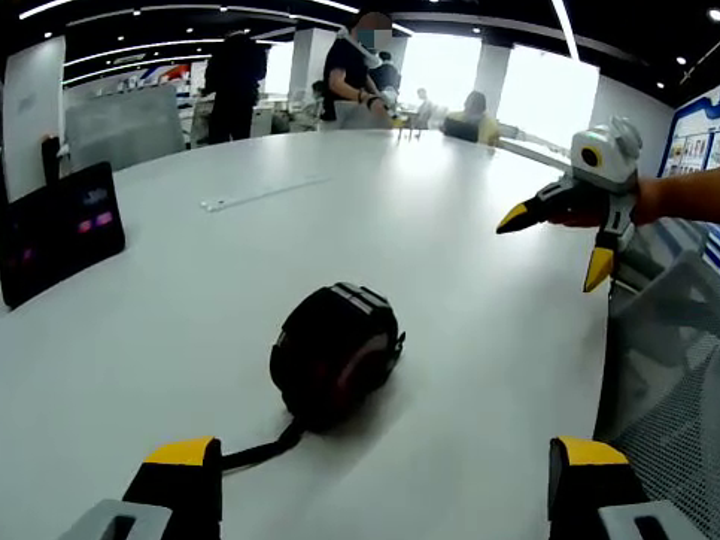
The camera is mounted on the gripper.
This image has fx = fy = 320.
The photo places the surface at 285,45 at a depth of 514.9 centimetres.
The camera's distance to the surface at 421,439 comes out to 19.5 centimetres.
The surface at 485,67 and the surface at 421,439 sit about 580.6 centimetres from each other.
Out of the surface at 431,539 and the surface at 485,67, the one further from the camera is the surface at 485,67.
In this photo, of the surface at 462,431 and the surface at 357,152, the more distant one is the surface at 357,152.
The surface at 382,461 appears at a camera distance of 17.9 centimetres.
